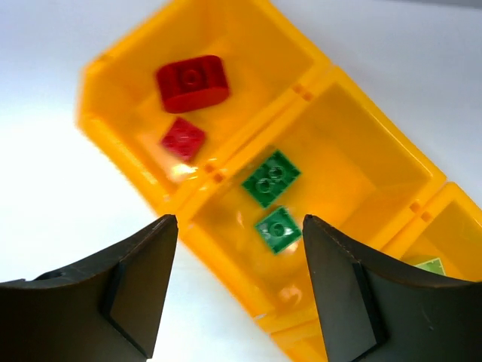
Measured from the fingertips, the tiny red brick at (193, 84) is 15 centimetres away.
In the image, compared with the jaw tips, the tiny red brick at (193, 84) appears higher.
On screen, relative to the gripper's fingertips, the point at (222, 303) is lower.
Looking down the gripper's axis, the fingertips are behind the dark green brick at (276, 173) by 9 centimetres.
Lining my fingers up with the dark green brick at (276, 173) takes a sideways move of 3 centimetres right.
